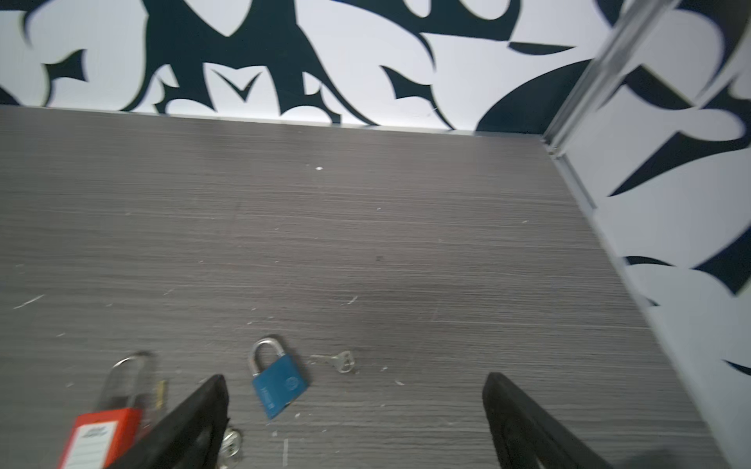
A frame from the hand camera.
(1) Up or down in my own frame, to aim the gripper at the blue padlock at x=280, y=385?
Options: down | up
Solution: down
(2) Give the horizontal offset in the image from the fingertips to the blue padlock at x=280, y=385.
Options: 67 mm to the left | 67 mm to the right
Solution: 67 mm to the left
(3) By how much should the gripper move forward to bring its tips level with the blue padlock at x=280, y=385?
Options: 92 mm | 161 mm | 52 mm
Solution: 92 mm
